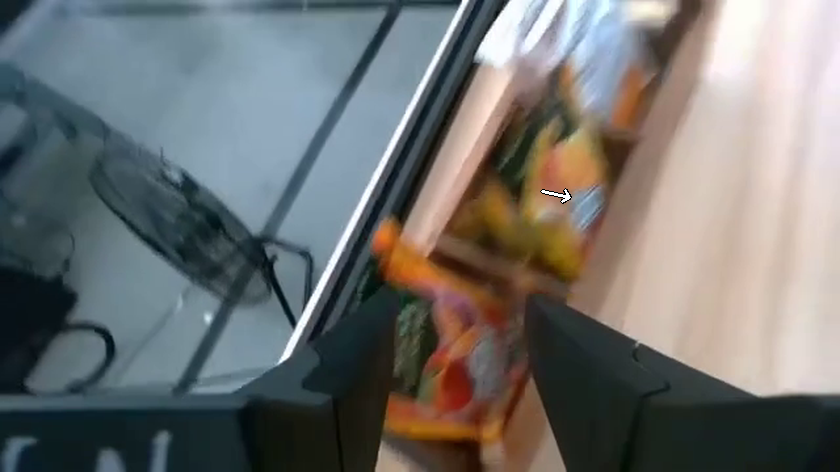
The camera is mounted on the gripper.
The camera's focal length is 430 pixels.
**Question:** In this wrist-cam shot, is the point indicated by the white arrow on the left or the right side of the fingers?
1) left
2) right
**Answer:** 2

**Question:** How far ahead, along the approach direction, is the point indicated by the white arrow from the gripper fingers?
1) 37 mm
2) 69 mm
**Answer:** 2

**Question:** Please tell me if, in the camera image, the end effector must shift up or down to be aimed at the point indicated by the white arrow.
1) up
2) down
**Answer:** 1

